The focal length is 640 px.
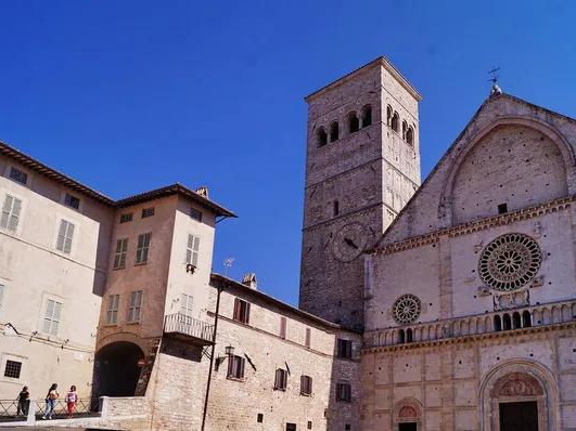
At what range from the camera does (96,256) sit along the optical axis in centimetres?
2645

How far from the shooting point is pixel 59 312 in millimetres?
24322

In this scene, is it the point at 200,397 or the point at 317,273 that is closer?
the point at 200,397

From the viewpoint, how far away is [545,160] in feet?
99.6

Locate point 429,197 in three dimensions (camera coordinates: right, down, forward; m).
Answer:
(7.56, -0.96, 34.18)

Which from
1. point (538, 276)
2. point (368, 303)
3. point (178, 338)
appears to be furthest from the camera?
point (368, 303)

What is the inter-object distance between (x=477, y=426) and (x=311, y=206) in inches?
738

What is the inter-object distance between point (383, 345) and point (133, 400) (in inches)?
593

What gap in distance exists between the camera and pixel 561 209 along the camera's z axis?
28578 millimetres

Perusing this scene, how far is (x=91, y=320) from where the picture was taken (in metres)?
25.7

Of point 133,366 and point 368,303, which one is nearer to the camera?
point 133,366

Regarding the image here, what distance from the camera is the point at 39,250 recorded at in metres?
23.9

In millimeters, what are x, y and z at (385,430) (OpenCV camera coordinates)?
(4780, 10542, 31215)

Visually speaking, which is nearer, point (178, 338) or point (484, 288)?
point (178, 338)

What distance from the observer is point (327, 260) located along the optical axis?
131 feet

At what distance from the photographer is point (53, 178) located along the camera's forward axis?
25.0 metres

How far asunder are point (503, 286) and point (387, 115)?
1677cm

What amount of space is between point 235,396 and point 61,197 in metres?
10.7

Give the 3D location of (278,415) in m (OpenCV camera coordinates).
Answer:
(-0.43, 8.90, 28.33)

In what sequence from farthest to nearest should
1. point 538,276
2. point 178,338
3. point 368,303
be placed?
point 368,303
point 538,276
point 178,338

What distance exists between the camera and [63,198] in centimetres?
2541

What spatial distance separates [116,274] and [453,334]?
15832 mm

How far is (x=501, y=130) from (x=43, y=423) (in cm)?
2518
